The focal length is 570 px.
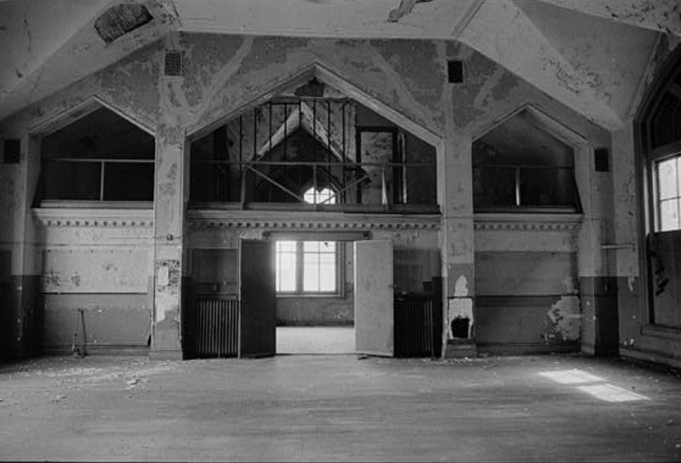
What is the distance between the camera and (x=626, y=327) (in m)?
8.46

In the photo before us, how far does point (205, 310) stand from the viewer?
28.5ft

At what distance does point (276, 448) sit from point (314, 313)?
35.6 ft

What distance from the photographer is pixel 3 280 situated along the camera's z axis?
8.24 meters

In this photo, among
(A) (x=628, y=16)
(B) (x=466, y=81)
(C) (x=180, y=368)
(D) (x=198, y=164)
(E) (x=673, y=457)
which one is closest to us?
(E) (x=673, y=457)

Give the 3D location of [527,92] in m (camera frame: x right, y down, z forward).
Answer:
(2.97, -2.21, 9.01)

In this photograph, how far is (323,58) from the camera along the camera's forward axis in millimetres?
8898

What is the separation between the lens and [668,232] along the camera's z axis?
7730 millimetres

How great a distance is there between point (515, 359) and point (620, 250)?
7.72 ft

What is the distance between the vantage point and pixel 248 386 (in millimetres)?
6359

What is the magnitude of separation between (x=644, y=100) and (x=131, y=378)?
7.88 meters

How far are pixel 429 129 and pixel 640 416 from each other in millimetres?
5258

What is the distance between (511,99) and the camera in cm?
900

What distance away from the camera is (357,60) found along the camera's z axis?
8.95 meters

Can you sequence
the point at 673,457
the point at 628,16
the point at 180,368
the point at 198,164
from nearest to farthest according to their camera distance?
the point at 673,457 < the point at 628,16 < the point at 180,368 < the point at 198,164

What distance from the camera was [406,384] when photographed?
6.54 m

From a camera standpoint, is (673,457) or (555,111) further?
(555,111)

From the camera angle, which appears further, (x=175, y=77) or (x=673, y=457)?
(x=175, y=77)

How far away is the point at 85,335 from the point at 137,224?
187 cm

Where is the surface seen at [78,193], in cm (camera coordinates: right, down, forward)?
(-465, -67, 1005)

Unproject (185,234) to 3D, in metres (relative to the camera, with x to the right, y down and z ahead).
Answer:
(-2.37, 0.05, 8.68)

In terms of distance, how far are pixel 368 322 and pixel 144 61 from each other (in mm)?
5294

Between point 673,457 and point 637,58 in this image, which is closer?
point 673,457
